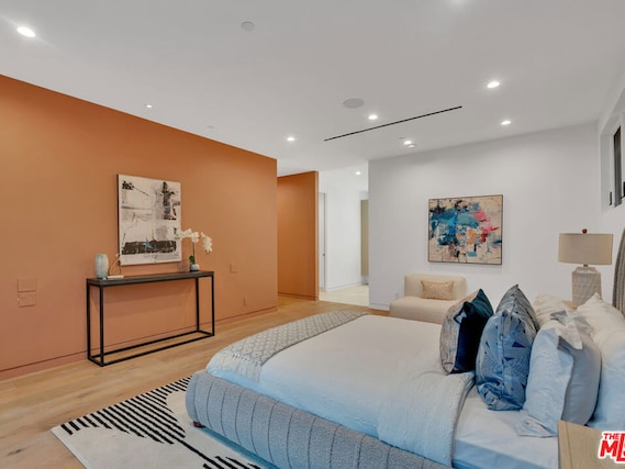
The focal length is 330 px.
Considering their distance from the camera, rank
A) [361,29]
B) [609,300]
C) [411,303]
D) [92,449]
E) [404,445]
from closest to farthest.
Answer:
[404,445] → [92,449] → [361,29] → [609,300] → [411,303]

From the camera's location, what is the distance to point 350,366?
1.82 m

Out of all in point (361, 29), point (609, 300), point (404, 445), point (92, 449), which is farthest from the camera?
point (609, 300)

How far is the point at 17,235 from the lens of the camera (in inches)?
117

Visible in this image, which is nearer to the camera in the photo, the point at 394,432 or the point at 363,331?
the point at 394,432

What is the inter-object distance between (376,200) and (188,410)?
15.2 ft

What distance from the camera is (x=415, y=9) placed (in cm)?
214

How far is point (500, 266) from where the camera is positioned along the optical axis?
15.9 ft

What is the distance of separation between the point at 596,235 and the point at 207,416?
3287 millimetres

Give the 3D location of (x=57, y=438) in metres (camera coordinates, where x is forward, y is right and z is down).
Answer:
(2.04, -1.64, 1.31)

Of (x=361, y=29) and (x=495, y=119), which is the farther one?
(x=495, y=119)

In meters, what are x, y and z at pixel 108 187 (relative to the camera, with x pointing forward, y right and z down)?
(3.61, -2.31, -0.53)

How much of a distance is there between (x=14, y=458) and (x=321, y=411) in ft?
6.07

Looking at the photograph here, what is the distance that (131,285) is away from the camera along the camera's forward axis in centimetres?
378

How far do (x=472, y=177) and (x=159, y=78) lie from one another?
4410 millimetres

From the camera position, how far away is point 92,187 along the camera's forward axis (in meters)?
3.49

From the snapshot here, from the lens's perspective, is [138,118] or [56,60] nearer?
[56,60]

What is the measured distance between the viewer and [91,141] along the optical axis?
3.48 meters

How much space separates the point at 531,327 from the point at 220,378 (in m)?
1.76

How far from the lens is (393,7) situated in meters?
2.11

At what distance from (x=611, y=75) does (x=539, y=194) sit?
1.83 metres

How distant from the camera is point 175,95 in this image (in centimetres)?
329

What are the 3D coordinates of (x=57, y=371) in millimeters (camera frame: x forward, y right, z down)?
(3078, -2469, 1330)
